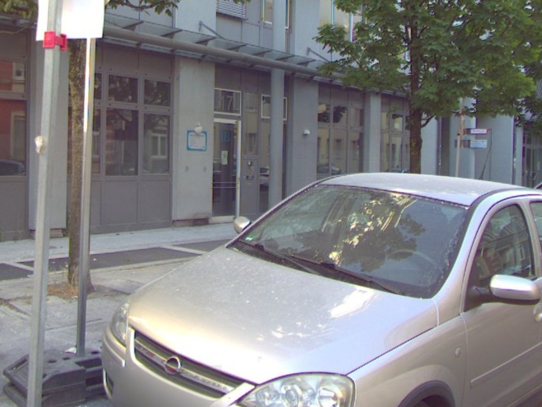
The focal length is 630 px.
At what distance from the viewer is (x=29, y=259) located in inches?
318

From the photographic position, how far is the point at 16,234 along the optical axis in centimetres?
1004

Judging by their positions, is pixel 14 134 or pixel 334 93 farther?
pixel 334 93

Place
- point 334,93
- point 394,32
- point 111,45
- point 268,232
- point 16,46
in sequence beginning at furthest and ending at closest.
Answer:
point 334,93 > point 394,32 > point 111,45 > point 16,46 > point 268,232

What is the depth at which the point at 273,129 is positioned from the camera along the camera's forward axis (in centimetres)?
1434

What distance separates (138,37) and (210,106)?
11.0 ft

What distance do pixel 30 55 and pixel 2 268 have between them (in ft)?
13.9

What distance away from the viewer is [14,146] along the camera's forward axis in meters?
9.93

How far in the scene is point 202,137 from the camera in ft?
43.7

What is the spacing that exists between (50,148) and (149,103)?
1029 centimetres

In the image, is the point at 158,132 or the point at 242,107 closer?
the point at 158,132

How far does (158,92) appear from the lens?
13.2 metres

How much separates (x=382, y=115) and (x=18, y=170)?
16125 mm

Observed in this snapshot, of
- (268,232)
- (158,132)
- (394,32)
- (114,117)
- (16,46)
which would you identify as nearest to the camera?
(268,232)

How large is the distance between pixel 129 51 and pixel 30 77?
7.49 feet

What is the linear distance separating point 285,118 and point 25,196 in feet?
24.8

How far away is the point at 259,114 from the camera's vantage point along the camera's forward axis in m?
15.1

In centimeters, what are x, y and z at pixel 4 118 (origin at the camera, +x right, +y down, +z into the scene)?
(-772, -234, 1721)

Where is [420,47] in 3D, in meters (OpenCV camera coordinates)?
(2.38, -2.44, 10.70)

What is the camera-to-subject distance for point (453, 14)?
12284 mm

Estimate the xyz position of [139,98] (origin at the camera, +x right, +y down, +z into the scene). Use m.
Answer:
(-2.56, -1.96, 11.99)

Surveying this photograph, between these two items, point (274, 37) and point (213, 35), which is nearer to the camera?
point (213, 35)

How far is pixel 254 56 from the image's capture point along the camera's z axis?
12.8m
